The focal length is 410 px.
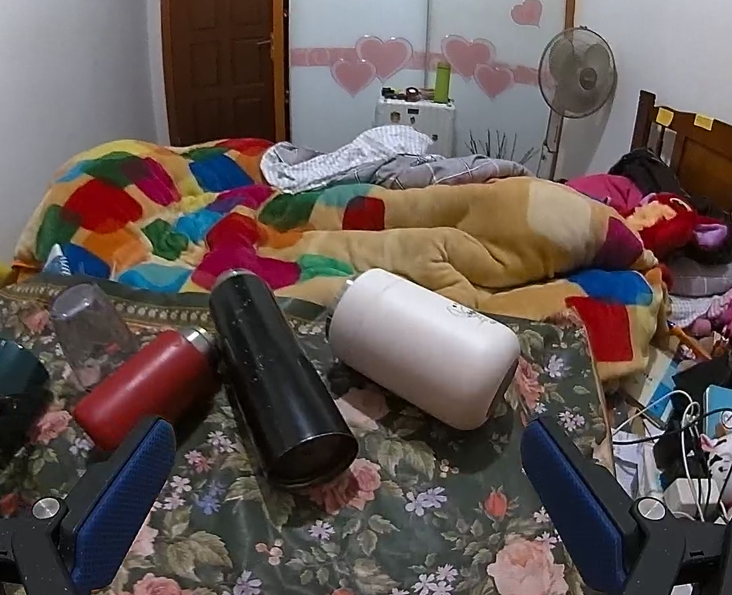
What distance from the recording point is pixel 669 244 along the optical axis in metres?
0.75

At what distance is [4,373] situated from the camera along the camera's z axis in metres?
0.24

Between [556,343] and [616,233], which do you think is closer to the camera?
[556,343]

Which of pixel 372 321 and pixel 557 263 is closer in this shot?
pixel 372 321

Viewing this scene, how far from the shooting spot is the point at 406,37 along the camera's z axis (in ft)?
5.73

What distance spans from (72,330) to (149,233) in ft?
1.59

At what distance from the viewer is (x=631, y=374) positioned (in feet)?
1.73

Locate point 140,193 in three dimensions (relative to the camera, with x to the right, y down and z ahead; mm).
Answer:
(-464, -218, 740)

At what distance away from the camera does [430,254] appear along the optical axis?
0.63 m

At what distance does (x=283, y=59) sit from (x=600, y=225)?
1750 mm

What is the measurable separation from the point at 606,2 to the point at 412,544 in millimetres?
2197

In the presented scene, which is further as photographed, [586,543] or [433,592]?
[433,592]

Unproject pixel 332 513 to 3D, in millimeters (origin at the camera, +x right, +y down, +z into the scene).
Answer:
(-20, 139, 238)

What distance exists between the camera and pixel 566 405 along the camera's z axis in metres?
0.36

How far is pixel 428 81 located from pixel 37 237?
6.096 feet

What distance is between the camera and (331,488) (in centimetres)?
25.3

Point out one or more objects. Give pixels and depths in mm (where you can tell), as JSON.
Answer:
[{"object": "colourful quilt", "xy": [224, 213]}, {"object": "white flask", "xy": [425, 345], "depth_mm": 271}]

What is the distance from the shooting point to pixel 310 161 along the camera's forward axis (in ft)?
3.29
